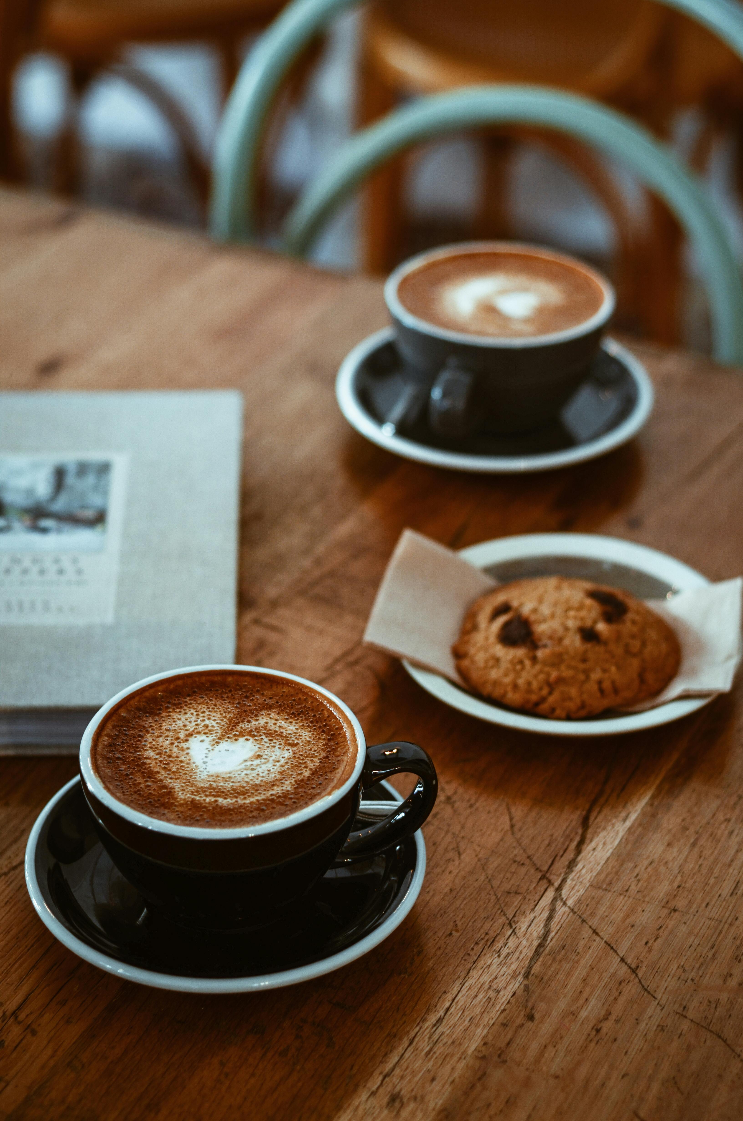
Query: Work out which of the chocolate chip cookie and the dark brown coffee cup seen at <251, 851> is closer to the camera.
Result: the dark brown coffee cup
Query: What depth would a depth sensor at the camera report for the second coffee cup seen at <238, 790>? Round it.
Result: 58 centimeters
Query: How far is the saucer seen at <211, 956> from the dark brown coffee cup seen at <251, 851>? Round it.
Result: 6 centimeters
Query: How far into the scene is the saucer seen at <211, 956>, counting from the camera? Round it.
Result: 59 centimeters
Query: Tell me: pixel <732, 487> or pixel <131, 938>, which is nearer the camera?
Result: pixel <131, 938>
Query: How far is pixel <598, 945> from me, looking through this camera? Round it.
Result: 62 centimeters
